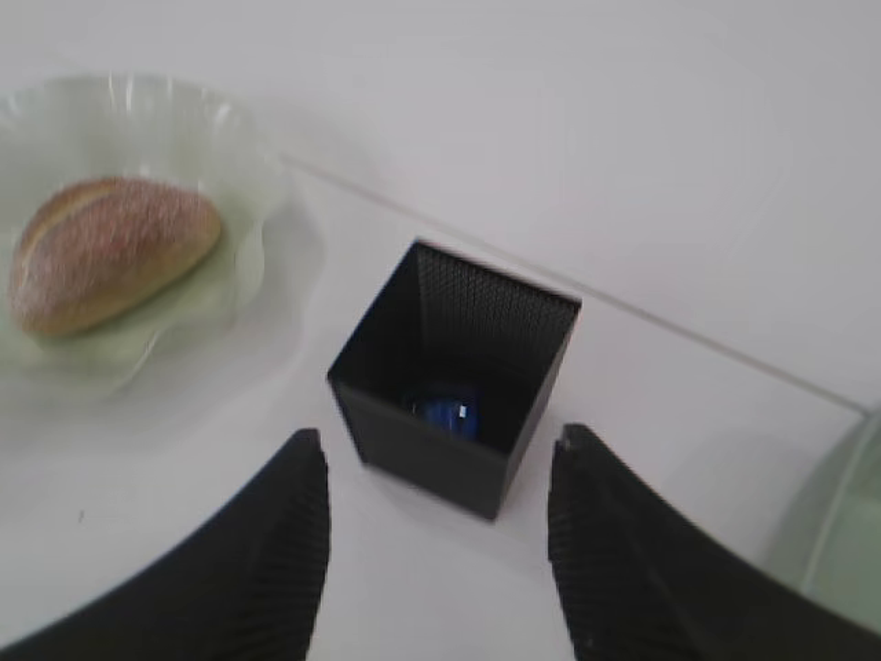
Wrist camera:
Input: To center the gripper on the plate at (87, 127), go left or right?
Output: Left
